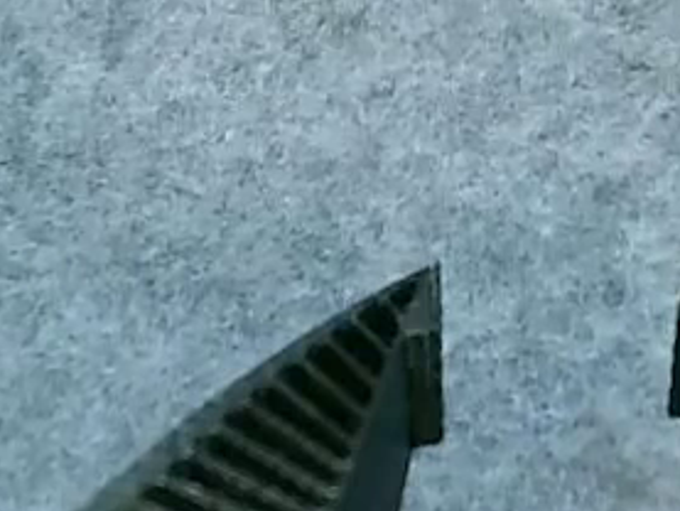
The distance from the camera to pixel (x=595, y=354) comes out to 5 inches.
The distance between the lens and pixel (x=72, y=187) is 6 inches.
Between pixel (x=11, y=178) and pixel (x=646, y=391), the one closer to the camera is pixel (x=646, y=391).
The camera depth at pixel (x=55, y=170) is 6 inches.
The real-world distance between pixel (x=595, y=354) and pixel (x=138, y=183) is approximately 3 inches.
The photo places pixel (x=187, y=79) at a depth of 6 inches.
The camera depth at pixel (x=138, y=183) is 6 inches.
